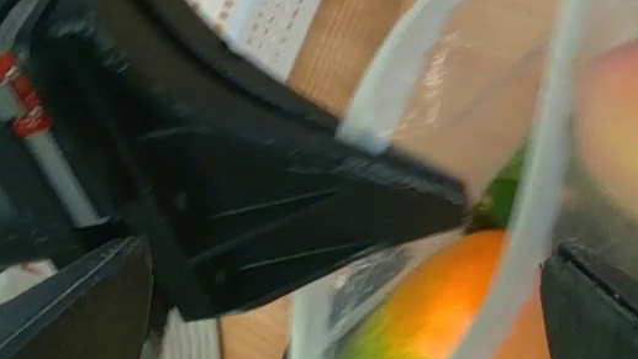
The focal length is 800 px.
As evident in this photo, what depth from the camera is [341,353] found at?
0.26 meters

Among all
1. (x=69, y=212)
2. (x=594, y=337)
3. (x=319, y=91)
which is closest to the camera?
(x=594, y=337)

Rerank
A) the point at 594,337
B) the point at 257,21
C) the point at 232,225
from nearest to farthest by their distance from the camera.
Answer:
the point at 594,337 → the point at 232,225 → the point at 257,21

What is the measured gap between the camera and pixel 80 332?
11.4 cm

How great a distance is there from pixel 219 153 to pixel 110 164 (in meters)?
0.03

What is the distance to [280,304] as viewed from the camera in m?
0.52

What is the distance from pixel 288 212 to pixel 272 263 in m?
0.02

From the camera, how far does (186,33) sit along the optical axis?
0.20 m

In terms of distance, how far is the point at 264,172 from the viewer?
20.8 centimetres

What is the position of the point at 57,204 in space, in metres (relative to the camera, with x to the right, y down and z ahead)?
(-0.062, 0.006, 0.190)

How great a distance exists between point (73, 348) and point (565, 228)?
14.7cm

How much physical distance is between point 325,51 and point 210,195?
0.34 metres

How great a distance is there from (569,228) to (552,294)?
0.269 feet

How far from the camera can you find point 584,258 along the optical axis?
13.2cm

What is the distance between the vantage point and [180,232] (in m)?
0.21

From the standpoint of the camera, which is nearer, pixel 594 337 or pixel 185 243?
pixel 594 337

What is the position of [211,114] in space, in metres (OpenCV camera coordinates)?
(-0.026, -0.016, 0.194)

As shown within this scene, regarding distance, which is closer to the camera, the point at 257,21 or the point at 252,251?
the point at 252,251

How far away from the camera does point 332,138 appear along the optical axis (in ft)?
0.71

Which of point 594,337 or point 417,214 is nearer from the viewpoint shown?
point 594,337

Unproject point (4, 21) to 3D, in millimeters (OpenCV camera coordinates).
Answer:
(-72, -36, 184)

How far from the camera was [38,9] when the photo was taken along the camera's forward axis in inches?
7.02
